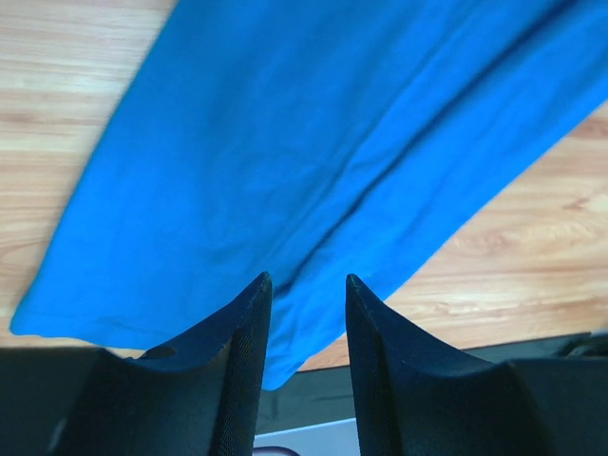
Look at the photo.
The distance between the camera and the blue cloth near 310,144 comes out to 203 millimetres.
